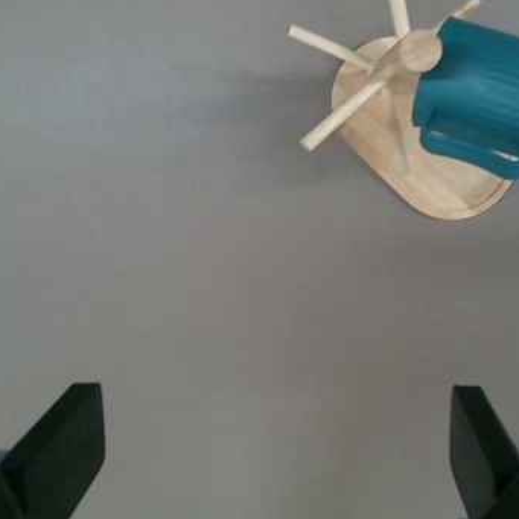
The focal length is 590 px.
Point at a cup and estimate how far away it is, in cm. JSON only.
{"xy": [493, 107], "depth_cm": 37.7}
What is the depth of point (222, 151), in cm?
63.4
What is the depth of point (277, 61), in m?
0.622
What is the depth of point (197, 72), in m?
0.623
